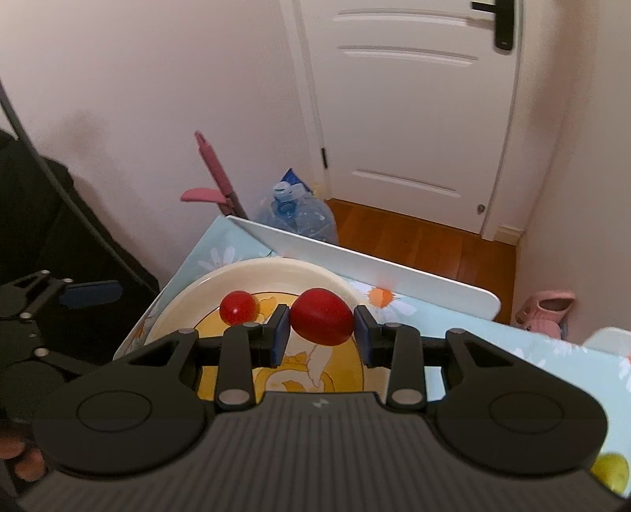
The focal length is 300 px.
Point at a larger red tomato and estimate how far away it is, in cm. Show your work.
Pixel: (322, 316)
Opposite edges: (295, 299), (350, 337)
Span in the image = sqrt((350 - 295)^2 + (337 - 299)^2) = 67 px
Real span: about 3.2 cm
Depth = focal length * real span / span in the image = 300 * 3.2 / 67 = 14.3 cm
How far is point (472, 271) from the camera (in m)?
1.113
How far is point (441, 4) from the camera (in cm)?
61.7
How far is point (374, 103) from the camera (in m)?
1.010
